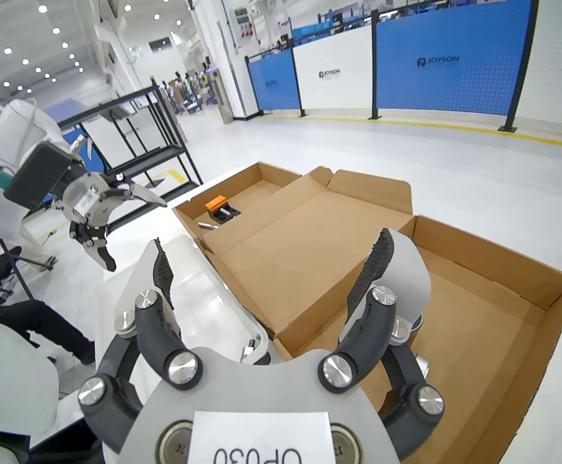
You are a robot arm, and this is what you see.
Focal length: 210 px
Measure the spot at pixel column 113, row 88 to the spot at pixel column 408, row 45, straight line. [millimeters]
About 6127 millimetres
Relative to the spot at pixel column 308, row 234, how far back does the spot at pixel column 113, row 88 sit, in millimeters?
About 4562 millimetres
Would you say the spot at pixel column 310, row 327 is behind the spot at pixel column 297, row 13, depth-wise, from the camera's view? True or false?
False
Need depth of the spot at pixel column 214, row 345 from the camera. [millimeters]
About 343 millimetres
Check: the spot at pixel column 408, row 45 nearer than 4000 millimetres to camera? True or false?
True
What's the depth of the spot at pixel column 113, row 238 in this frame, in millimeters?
About 734 millimetres
